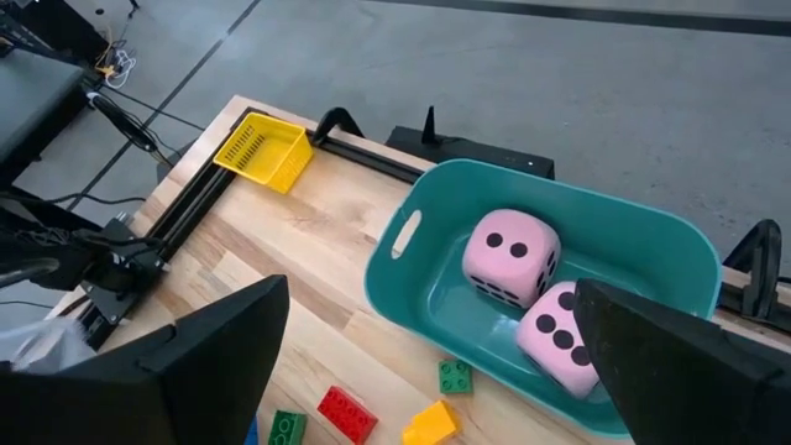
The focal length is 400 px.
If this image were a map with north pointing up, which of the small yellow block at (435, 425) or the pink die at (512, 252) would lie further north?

The pink die.

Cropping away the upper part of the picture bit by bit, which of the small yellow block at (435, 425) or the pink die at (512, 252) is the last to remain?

The small yellow block.

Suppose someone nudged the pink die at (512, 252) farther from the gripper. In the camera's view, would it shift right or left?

Right.

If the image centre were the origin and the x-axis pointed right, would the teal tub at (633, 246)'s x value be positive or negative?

Positive.

